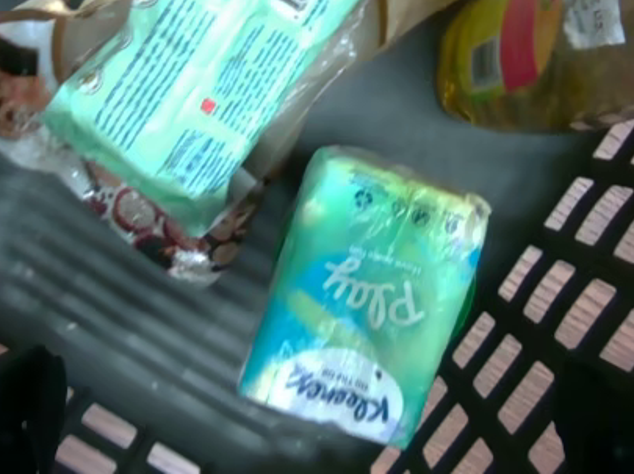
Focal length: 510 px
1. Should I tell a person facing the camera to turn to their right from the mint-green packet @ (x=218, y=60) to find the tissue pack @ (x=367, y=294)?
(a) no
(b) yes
a
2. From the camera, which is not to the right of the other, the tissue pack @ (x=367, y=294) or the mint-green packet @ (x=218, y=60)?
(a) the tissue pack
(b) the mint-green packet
b
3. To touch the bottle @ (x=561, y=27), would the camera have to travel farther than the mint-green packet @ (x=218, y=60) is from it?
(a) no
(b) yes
a
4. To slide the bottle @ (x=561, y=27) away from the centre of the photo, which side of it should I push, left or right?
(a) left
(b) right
a
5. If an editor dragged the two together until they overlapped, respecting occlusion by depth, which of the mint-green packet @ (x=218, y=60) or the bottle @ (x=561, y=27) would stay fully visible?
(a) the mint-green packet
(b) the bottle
b
